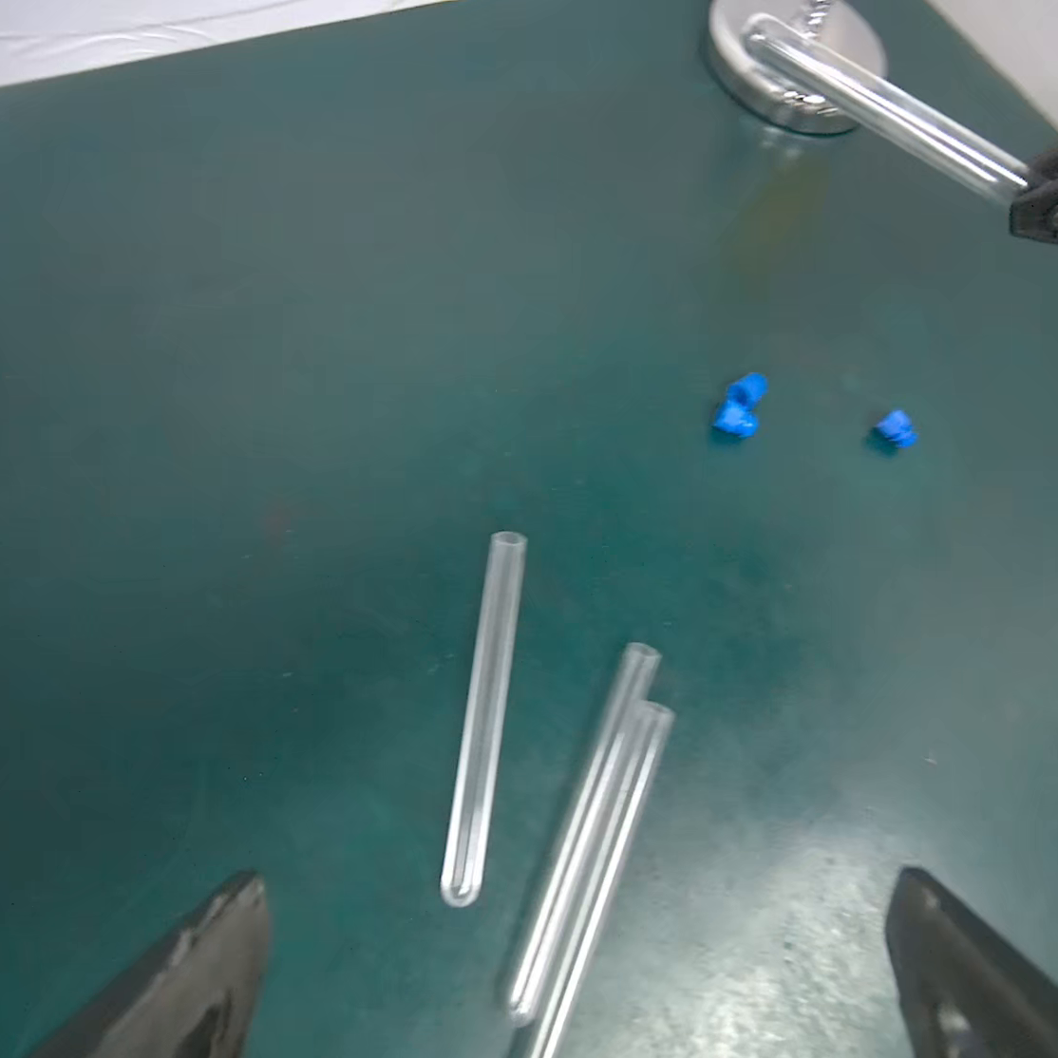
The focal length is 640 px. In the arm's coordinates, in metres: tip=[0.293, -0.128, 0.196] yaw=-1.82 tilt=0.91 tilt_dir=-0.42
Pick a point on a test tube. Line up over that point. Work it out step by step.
Test tube: pixel (463, 864)
Where the gripper would land: (483, 877)
Offset right in the picture ≈ -0.008 m
Offset up in the picture ≈ 0.004 m
Picture right, in the arm's axes = (cos(yaw), sin(yaw)) = (cos(-1.82), sin(-1.82)) = (-0.247, -0.969)
Picture up, in the arm's axes = (-sin(yaw), cos(yaw)) = (0.969, -0.247)
Move = offset right × picture right + offset up × picture up = -0.008 × (-0.247, -0.969) + 0.004 × (0.969, -0.247) = (0.006, 0.007) m
New position = tip + move = (0.293, -0.128) + (0.006, 0.007) = (0.299, -0.121) m
Length of the move = √(0.006² + 0.007²) = 0.009 m
Lined up before moving (within 0.02 m)? 0.009 < 0.02, so yes
